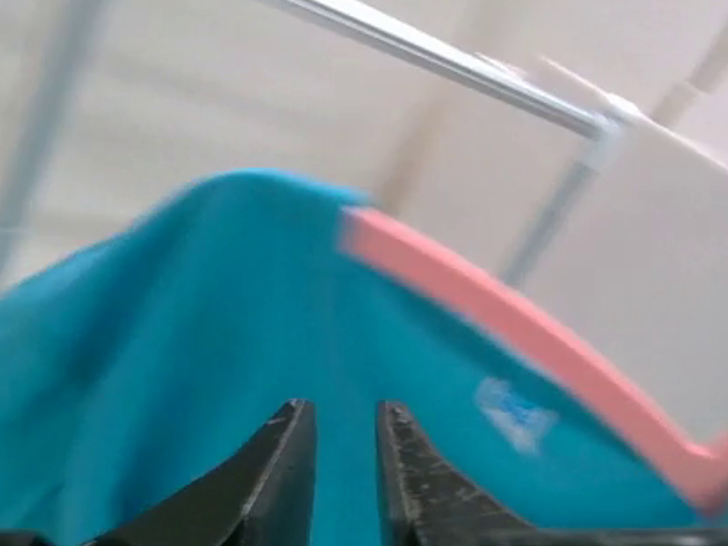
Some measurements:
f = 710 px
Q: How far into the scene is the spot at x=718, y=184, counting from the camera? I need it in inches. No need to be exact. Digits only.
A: 28
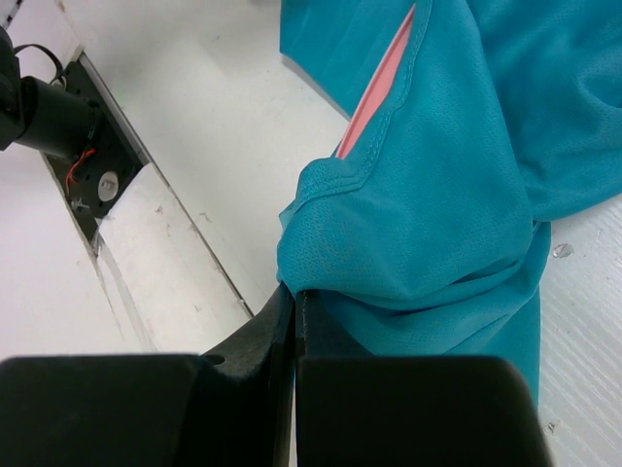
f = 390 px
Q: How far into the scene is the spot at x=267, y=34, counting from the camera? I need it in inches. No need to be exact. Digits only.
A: 12
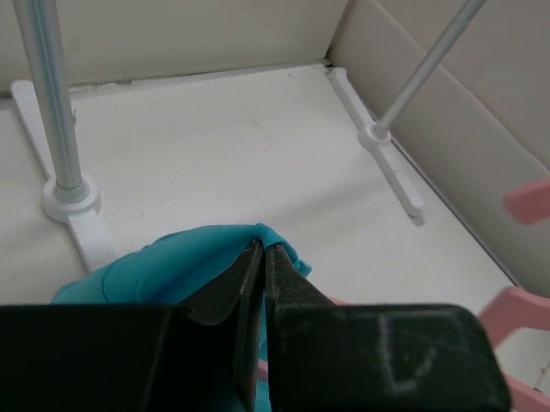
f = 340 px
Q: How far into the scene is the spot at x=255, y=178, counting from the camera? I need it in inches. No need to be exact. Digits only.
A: 20
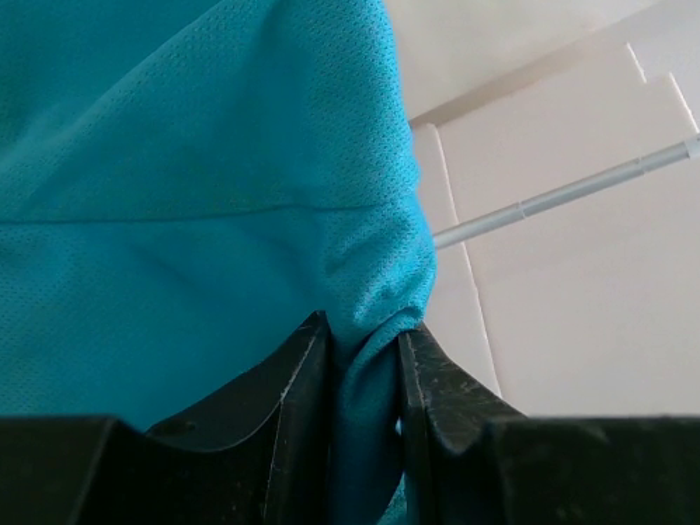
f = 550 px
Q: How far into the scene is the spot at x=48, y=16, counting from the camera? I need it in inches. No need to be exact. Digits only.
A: 6
